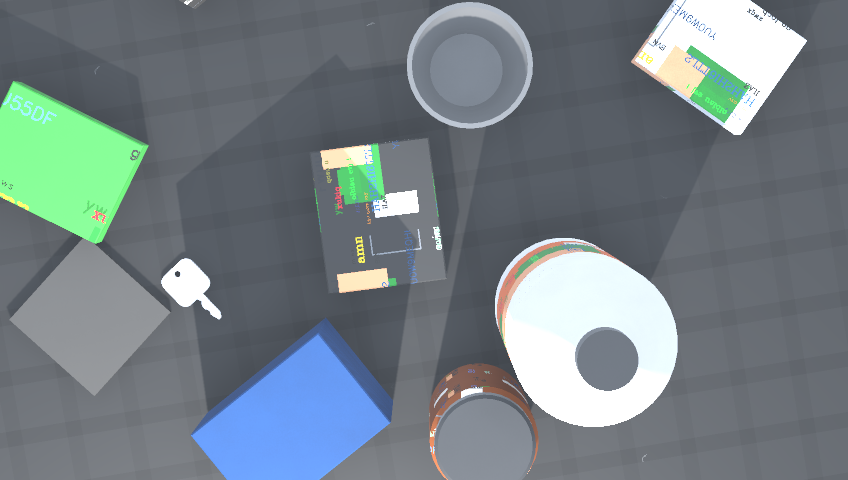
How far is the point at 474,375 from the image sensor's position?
124.5 centimetres

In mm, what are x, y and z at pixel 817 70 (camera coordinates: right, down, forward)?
(250, -108, 1304)

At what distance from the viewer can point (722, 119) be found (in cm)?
127.8

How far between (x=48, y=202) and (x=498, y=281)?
28.8cm

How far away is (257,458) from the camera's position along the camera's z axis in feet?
3.991

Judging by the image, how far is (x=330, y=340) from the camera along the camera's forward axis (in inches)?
48.83

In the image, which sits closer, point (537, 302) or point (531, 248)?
point (537, 302)

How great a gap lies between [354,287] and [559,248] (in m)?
0.146

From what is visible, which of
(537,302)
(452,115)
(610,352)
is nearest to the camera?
(610,352)

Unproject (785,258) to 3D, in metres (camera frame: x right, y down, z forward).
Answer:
(0.231, 0.012, 1.310)

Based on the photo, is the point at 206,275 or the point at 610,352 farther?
the point at 206,275

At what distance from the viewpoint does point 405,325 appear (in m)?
1.312

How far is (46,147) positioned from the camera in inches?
50.34

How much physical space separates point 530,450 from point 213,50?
0.336 meters

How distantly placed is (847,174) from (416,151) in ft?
0.907

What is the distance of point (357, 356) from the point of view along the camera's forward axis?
1.313 metres

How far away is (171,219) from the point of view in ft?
4.291

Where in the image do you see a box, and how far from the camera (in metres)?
(297, 413), 1.215 metres
